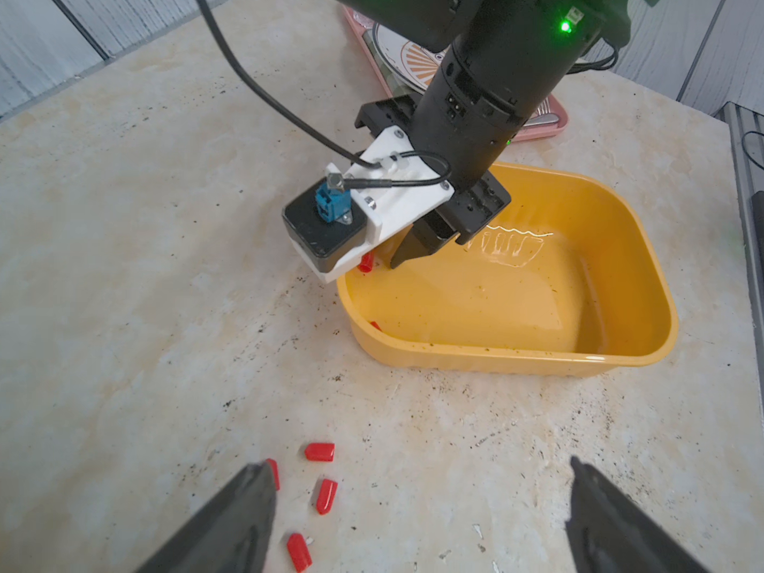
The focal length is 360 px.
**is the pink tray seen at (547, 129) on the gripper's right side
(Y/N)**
Y

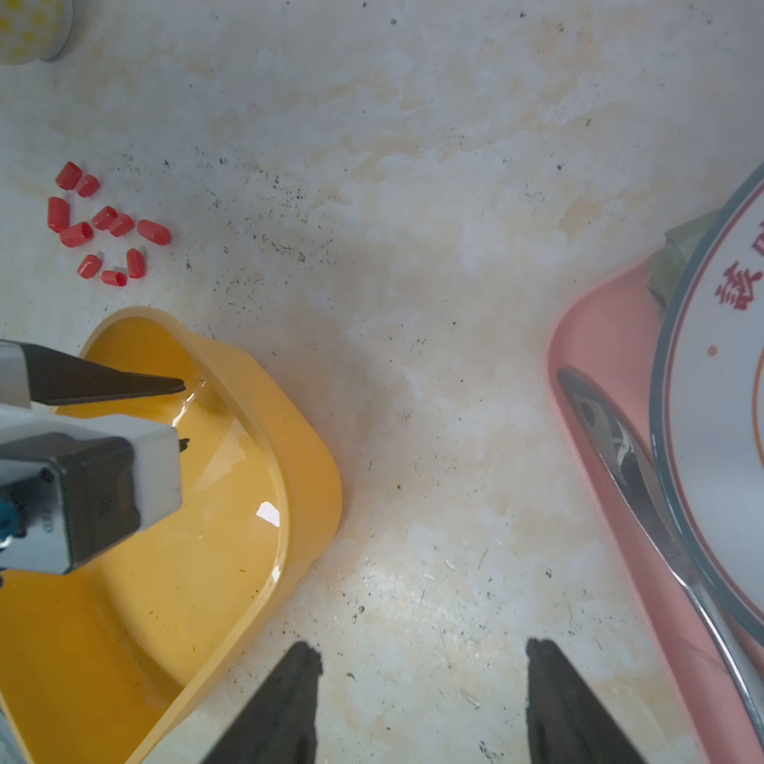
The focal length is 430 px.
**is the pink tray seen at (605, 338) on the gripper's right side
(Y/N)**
Y

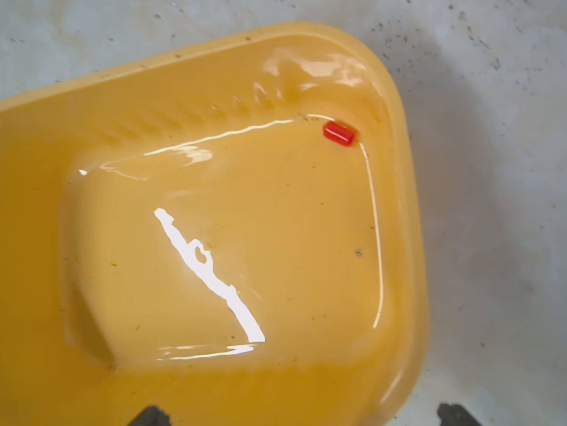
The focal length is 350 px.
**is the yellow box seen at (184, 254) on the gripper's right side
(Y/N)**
N

